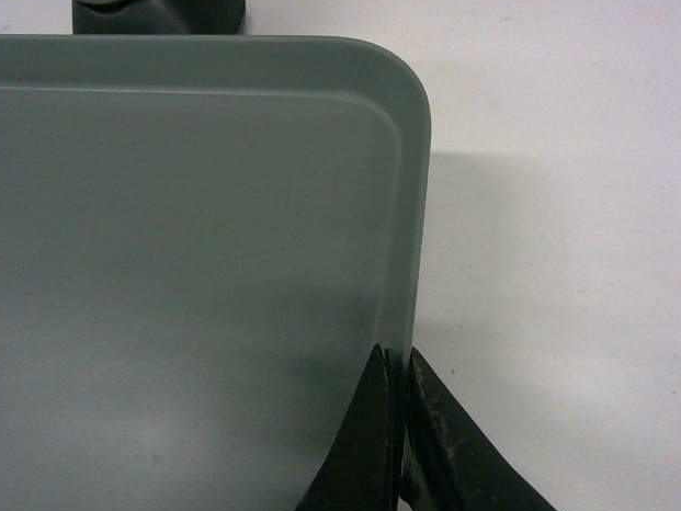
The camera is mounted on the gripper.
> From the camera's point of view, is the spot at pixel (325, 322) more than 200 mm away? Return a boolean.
False
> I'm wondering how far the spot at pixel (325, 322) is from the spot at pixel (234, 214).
My estimate is 42 mm.
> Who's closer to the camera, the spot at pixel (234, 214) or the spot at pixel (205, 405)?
That would be the spot at pixel (205, 405).
